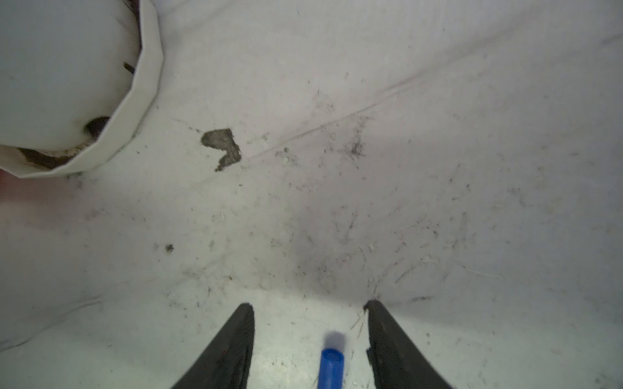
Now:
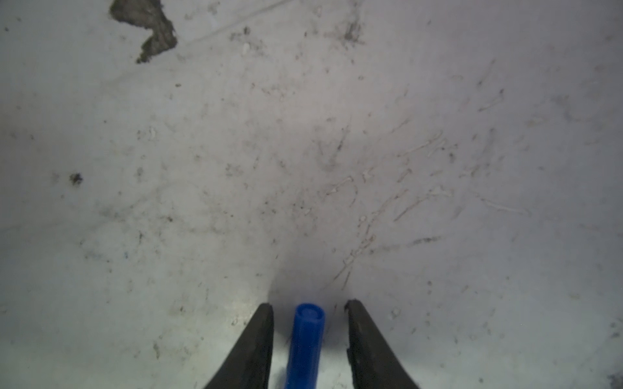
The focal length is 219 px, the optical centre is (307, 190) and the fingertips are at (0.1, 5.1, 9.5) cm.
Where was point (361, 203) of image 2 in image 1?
[369, 268]
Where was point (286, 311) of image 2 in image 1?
[314, 354]
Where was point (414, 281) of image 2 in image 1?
[415, 333]
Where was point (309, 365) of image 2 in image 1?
out of view
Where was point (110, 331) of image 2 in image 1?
[182, 364]
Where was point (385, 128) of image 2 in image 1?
[383, 213]
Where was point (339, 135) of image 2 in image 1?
[350, 217]
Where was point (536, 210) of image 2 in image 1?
[509, 276]
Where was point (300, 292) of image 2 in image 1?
[325, 339]
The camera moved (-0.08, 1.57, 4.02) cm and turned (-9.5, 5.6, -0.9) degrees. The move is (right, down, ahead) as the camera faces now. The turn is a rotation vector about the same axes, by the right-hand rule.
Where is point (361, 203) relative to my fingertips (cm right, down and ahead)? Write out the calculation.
Match in image 1: (369, 268)
Lens distortion: small, but non-square pixels can throw off triangulation
Depth by eye ≈ 9.4 cm
Right of the camera = (x - centre x) * depth / focal length = (361 - 307) * 9.4 / 219 = 2.3 cm
Down from the camera = (y - centre y) * depth / focal length = (203 - 190) * 9.4 / 219 = 0.6 cm
Offset = (right, down, depth) - fingertips = (2.3, 0.6, 9.4) - (0.1, 5.1, 9.5) = (2.2, -4.5, -0.1) cm
Would the fingertips close on that exact spot? no
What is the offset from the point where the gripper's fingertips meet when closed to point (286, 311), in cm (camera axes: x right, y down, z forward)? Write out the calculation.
Match in image 1: (314, 354)
Lens distortion: small
With the camera's turn undone = (314, 354) rotated by (9.5, -5.6, 0.9) degrees = (291, 303)
Parallax in y = 303 - 311 = -8 px, too small to triangulate
Depth by eye ≈ 9.9 cm
Right of the camera ≈ -1.0 cm
Down from the camera ≈ 5.1 cm
Offset = (right, down, depth) - fingertips = (-1.0, 5.1, 9.9) - (0.1, 5.1, 9.5) = (-1.1, 0.0, 0.4) cm
Would the fingertips close on that exact spot? yes
